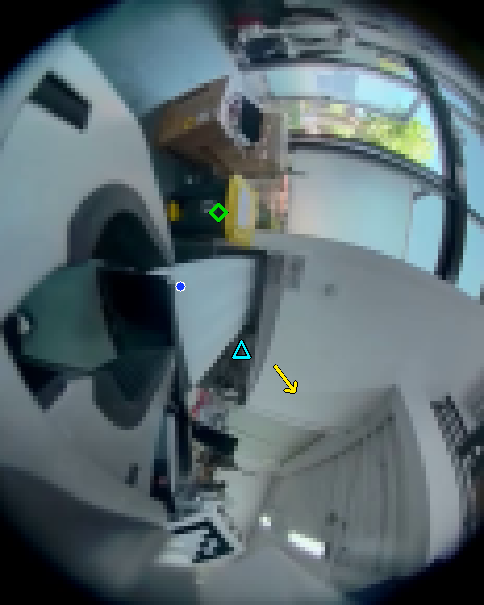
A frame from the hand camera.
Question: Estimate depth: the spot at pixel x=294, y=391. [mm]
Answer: 1492 millimetres

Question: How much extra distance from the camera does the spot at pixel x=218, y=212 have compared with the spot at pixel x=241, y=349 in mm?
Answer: 299 millimetres

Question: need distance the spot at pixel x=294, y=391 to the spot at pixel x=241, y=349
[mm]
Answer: 1569 millimetres

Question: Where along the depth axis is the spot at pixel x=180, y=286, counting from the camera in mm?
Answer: 122 millimetres

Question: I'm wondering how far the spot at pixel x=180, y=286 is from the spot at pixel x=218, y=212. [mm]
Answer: 739 millimetres

